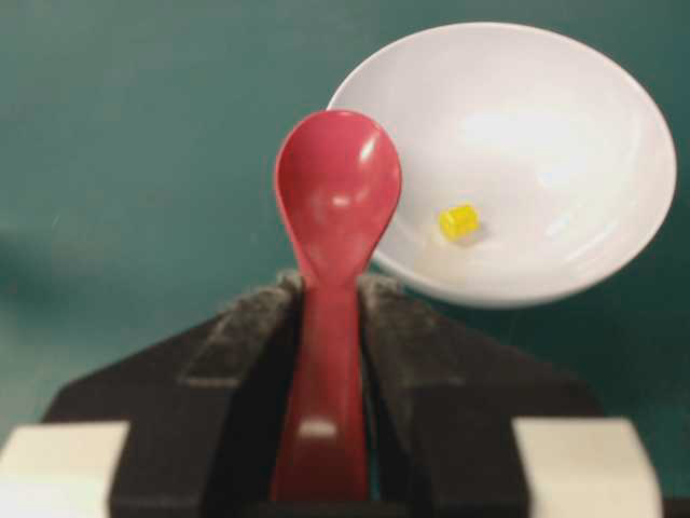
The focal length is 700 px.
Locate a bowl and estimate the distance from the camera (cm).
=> [561, 97], 34.1cm
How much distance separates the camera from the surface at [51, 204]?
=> Roughly 37.6cm
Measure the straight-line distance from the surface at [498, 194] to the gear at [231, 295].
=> No gear visible
